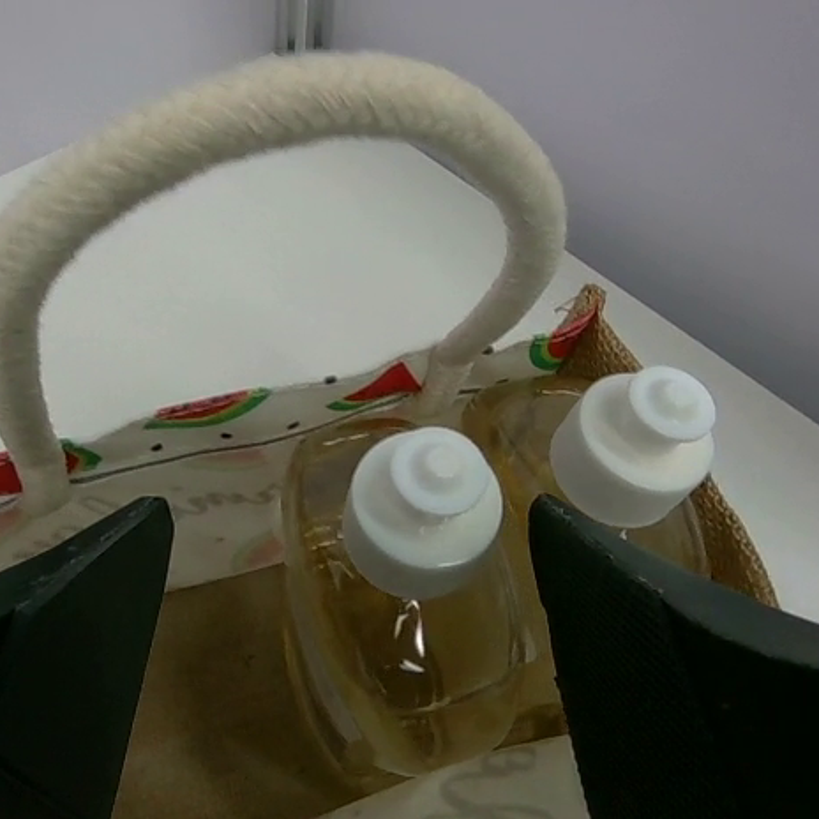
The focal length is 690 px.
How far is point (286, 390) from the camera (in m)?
0.178
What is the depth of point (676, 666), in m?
0.081
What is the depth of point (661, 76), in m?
0.382
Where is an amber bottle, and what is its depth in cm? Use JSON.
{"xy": [422, 532], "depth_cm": 12.8}
